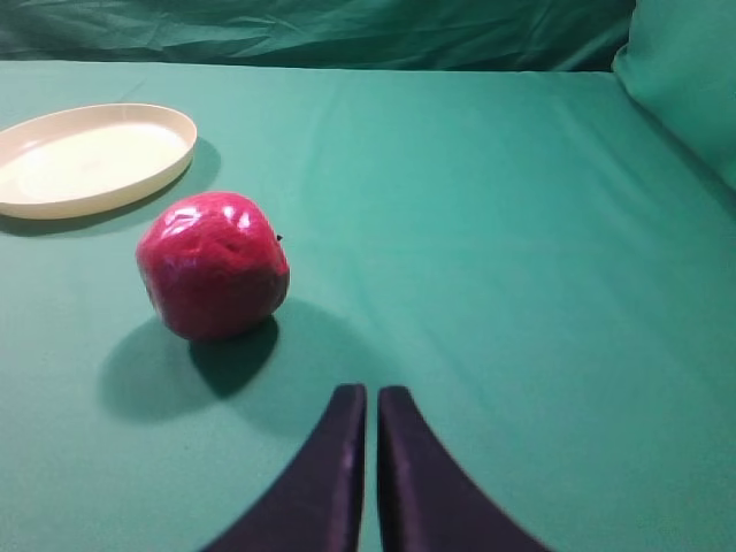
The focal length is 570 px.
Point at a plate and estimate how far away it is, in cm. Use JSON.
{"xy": [87, 160], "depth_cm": 47.5}
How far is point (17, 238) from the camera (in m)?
0.39
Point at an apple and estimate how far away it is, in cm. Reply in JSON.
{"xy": [213, 267], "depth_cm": 27.0}
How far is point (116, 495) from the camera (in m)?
0.24
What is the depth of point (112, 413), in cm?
27.7
